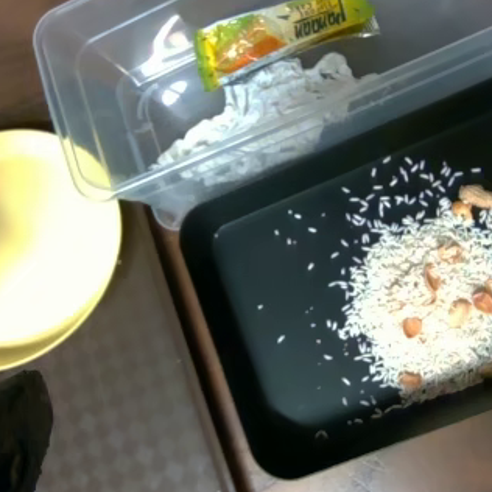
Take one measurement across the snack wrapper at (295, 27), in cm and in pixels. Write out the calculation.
True size ~ 13.2 cm
Edges: (198, 62), (367, 2)
Apparent size = sqrt((367 - 198)**2 + (62 - 2)**2) = 179 px
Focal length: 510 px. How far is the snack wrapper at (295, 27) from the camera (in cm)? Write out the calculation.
Depth = focal length * true size / apparent size = 510 * 13.2 / 179 = 37.6 cm
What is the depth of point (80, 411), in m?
0.378
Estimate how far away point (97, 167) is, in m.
0.304
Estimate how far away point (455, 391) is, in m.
0.334
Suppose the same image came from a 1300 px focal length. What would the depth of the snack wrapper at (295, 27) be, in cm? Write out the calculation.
Depth = focal length * true size / apparent size = 1300 * 13.2 / 179 = 95.9 cm
